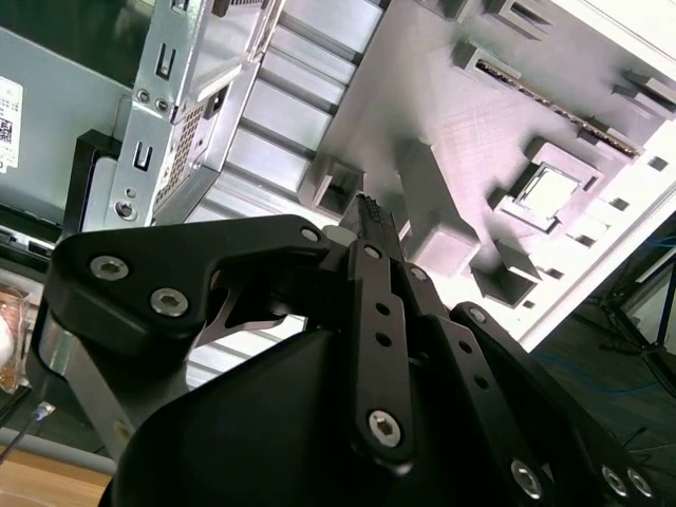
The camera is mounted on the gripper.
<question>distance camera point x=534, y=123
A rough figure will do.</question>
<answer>Depth: 31 centimeters.</answer>
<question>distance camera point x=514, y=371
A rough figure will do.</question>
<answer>Depth: 11 centimeters.</answer>
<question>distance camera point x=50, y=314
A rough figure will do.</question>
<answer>Depth: 8 centimeters.</answer>
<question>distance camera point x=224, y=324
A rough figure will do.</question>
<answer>Depth: 11 centimeters.</answer>
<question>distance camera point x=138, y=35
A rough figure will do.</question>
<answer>Depth: 27 centimeters.</answer>
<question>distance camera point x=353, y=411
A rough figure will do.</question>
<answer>Depth: 7 centimeters.</answer>
